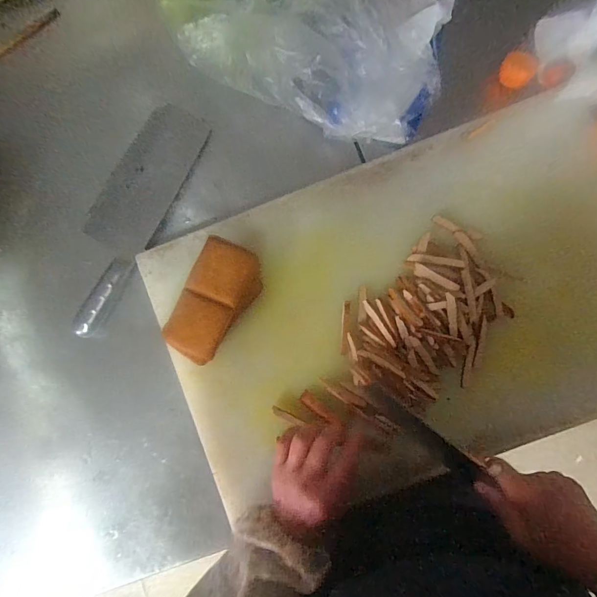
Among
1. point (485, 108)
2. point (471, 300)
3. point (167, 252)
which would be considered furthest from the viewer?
point (485, 108)

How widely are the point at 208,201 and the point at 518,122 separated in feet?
1.28

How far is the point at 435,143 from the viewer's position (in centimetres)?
44.1

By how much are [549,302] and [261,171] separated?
39.3 cm

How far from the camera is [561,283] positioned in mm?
416

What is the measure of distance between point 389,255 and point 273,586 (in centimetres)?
35.8

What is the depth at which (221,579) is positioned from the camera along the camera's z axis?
0.31 metres

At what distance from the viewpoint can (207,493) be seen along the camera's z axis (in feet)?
1.44

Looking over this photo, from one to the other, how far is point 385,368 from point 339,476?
0.406 feet

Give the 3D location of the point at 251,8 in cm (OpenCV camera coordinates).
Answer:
(-5.4, -32.6, 41.5)

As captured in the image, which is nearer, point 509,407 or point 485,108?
point 509,407

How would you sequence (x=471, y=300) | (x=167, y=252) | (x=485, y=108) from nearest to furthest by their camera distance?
1. (x=471, y=300)
2. (x=167, y=252)
3. (x=485, y=108)

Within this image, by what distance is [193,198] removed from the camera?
46.7cm

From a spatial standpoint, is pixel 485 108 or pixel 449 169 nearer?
pixel 449 169

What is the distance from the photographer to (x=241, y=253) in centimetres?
37.9

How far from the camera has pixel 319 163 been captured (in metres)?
0.50

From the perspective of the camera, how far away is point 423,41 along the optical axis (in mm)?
418

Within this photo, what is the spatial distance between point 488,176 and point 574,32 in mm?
207

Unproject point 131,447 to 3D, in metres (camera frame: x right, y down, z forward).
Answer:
(-0.213, 0.190, 0.431)

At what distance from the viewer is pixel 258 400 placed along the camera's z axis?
41.1cm

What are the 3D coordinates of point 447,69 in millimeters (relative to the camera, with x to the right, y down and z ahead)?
(200, -308, 499)
